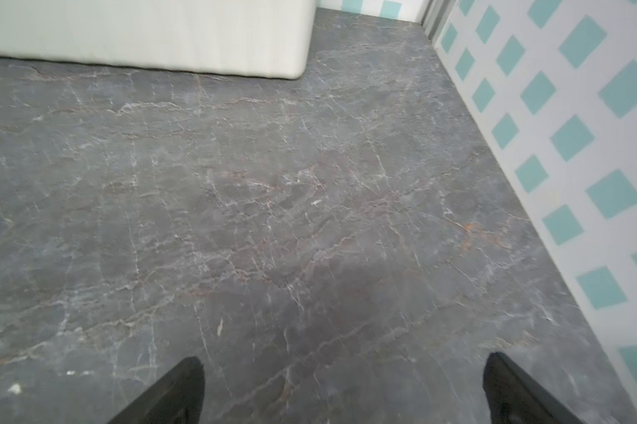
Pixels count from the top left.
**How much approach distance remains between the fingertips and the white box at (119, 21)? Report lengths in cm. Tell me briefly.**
17.0 cm forward.

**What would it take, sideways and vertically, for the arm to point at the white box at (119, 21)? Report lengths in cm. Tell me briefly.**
15.8 cm to the left and 11.7 cm up, then it's aligned.

